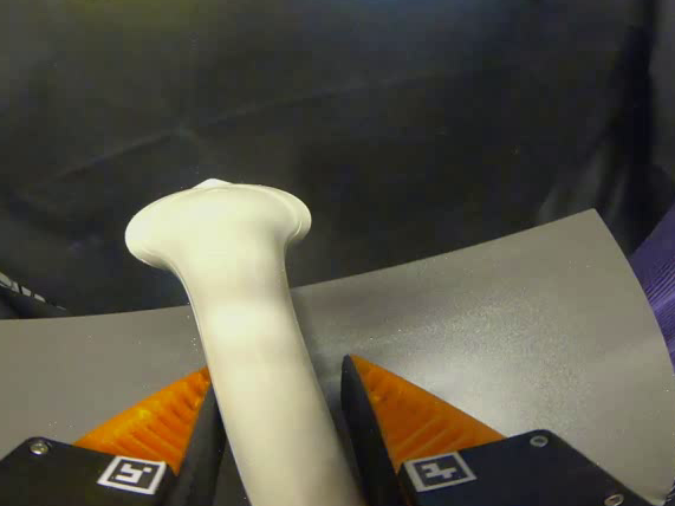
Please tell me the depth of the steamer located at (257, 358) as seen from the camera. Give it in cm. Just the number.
12.9
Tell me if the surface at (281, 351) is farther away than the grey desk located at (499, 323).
No
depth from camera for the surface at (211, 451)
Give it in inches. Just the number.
4.0
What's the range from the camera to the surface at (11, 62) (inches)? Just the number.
13.1
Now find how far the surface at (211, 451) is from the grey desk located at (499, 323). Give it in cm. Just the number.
14.0
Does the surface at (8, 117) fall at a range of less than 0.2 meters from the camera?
No
